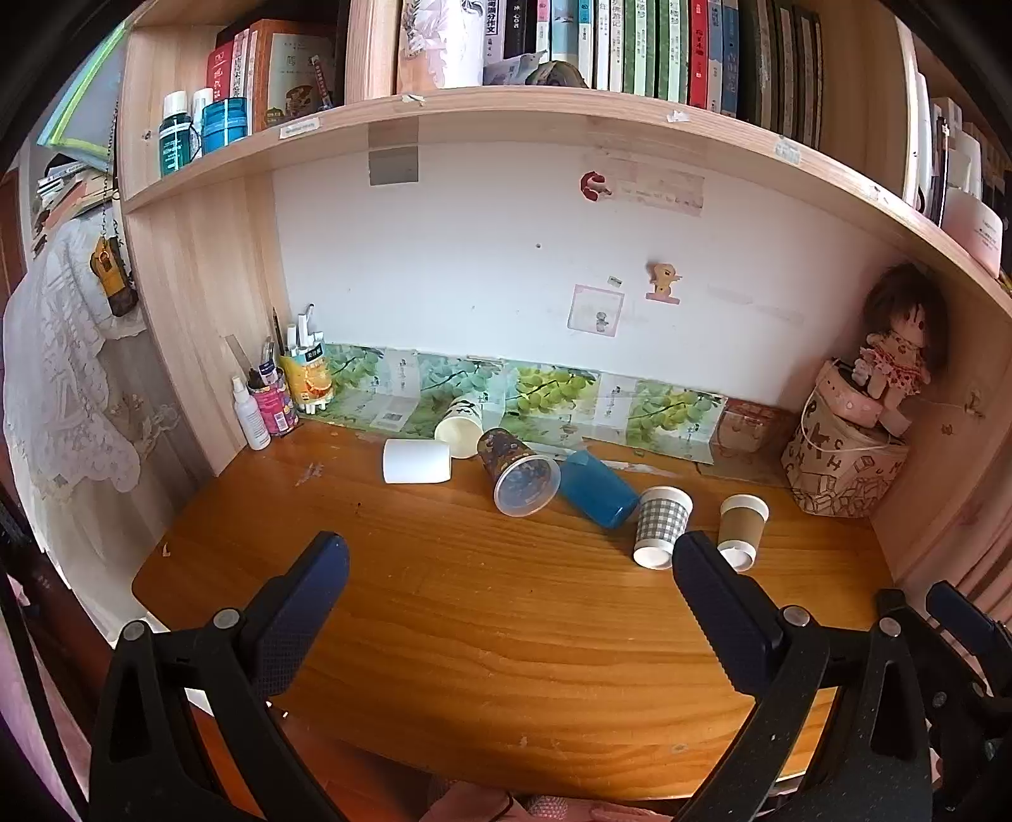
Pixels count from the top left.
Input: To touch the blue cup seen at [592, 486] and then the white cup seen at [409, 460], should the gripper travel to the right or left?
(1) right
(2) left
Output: 2
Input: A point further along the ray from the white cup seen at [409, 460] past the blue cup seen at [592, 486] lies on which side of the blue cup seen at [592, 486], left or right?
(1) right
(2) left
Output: 1
